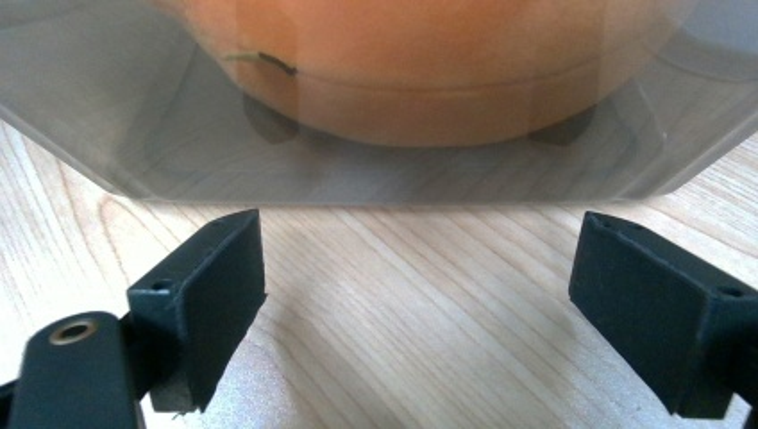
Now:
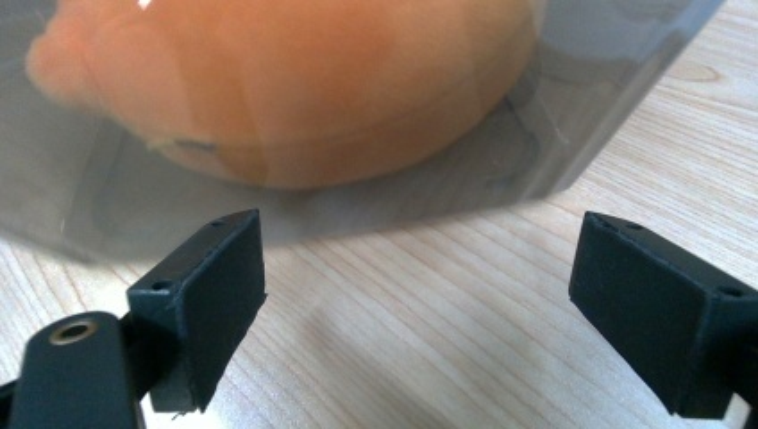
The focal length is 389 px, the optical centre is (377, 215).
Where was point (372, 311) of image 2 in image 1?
[427, 300]
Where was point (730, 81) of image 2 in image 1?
out of view
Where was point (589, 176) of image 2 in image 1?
[701, 182]
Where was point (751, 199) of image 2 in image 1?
out of view
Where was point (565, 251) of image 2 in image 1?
hidden
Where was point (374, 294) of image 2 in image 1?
[430, 280]
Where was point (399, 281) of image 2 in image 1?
[461, 270]
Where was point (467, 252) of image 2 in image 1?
[544, 248]
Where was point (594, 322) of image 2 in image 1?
on the gripper
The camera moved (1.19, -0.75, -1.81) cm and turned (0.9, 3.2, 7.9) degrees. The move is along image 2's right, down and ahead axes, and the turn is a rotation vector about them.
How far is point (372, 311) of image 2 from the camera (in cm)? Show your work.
In image 1: (427, 300)
Lens distortion: small
Corrected for the turn = (427, 300) rotated by (-0.9, -3.2, -7.9) degrees = (417, 300)
Disparity in x = 417 - 372 = 45 px
Pixels from centre = 417 - 377 = 40 px
Depth = (focal length * move right - pixels from centre * move ahead) / disparity = (389 * 1.19 - 40 * (-1.81)) / 45 = (462.91 - (-72.4)) / 45 = 535.31 / 45 = 11.9 cm
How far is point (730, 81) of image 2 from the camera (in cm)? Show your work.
In image 1: out of view, so can't triangulate
Estimated depth: about 16.3 cm
